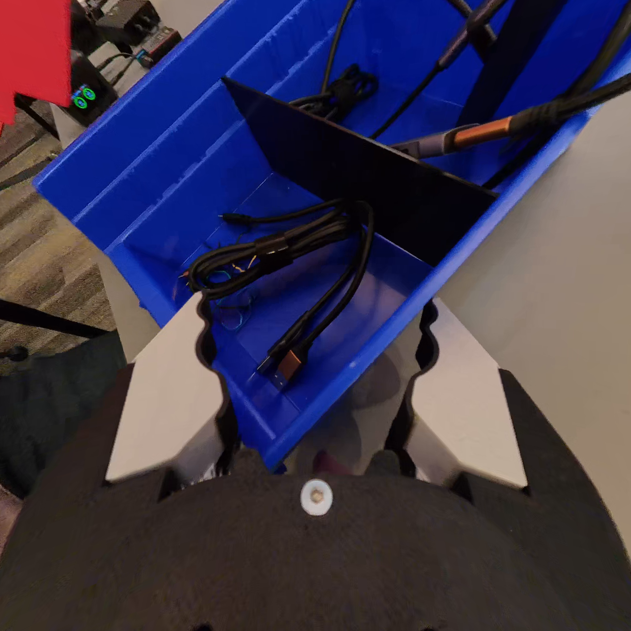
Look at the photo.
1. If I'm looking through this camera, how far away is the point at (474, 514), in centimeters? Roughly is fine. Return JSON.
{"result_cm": 5}
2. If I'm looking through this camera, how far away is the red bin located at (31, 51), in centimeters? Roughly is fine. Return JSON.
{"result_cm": 14}
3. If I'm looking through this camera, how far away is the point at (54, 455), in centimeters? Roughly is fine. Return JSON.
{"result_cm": 23}
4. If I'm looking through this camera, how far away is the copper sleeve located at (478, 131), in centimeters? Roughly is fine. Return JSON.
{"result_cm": 11}
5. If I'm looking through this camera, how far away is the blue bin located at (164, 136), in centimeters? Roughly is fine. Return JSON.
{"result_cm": 17}
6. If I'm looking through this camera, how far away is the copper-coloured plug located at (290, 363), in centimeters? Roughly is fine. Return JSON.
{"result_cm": 16}
